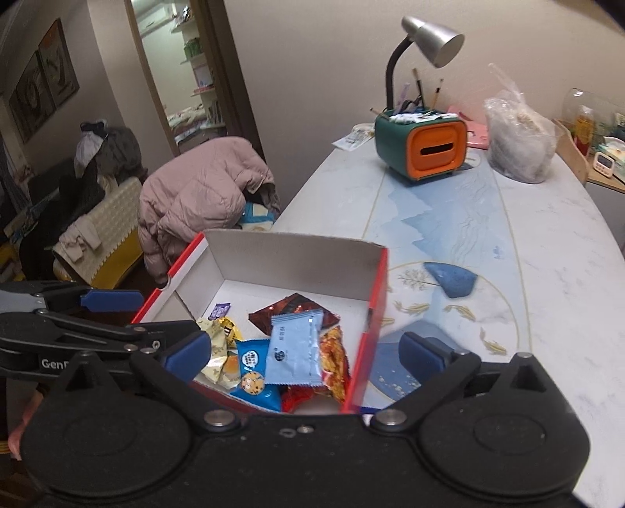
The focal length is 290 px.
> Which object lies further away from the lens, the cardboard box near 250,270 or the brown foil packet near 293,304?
The cardboard box
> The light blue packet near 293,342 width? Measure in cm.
5.2 cm
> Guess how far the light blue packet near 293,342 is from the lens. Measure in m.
0.289 m
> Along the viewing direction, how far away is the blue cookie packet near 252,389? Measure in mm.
283 mm
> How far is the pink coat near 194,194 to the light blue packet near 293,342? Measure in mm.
809 mm
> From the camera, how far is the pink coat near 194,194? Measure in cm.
93.0 cm
